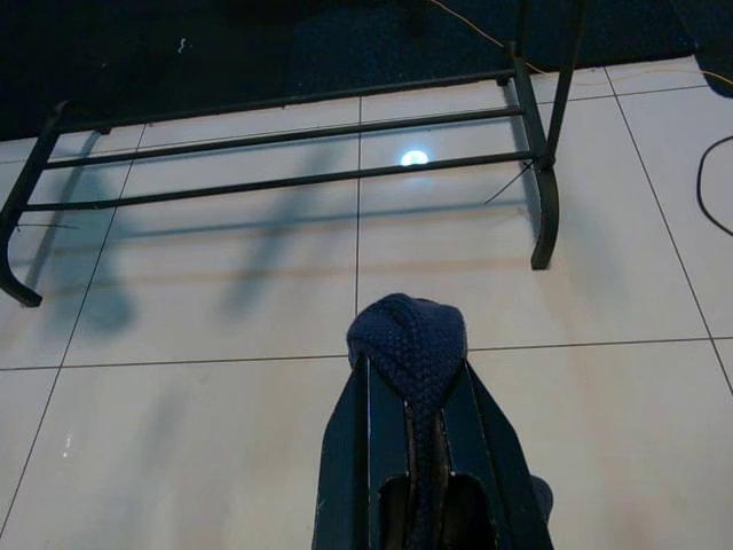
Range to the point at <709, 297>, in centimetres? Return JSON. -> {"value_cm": 76.1}
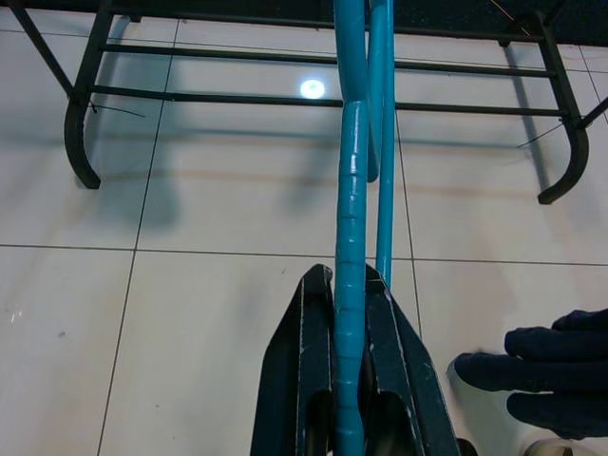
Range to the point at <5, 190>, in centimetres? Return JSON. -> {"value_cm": 79.2}
